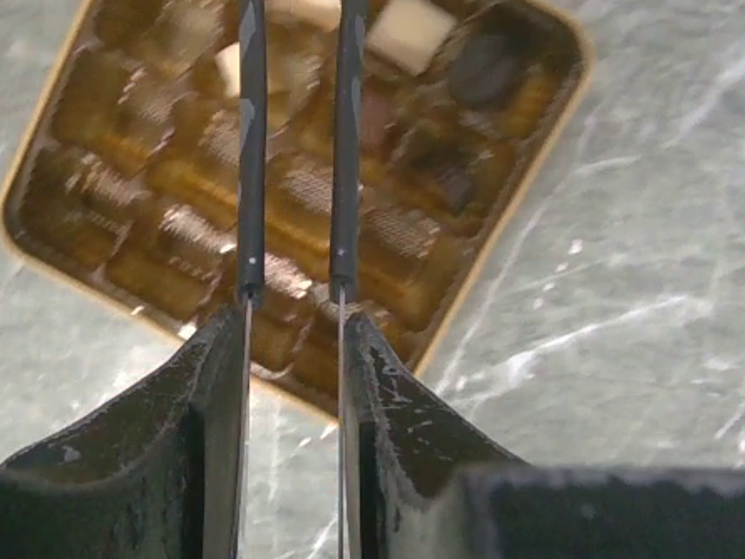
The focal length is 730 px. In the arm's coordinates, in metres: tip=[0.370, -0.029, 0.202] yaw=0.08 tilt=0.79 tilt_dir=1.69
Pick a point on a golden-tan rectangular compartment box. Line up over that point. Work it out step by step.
Golden-tan rectangular compartment box: pixel (119, 189)
Spot straight below the gripper: (327, 246)
Gap right in the picture ≈ -0.082 m
Gap up in the picture ≈ 0.023 m
Picture right, in the arm's axes = (cos(yaw), sin(yaw)) = (cos(0.08), sin(0.08)) = (0.997, 0.080)
Picture up, in the arm's axes = (-sin(yaw), cos(yaw)) = (-0.080, 0.997)
Move = gap right · picture right + gap up · picture up = -0.082 · (0.997, 0.080) + 0.023 · (-0.080, 0.997) = (-0.084, 0.016) m
Goal = tip + move = (0.370, -0.029) + (-0.084, 0.016) = (0.286, -0.013) m
Distance to move = √((-0.084)² + 0.016²) = 0.086 m
Lined up before moving (within 0.02 m)? 0.086 ≥ 0.02, so no
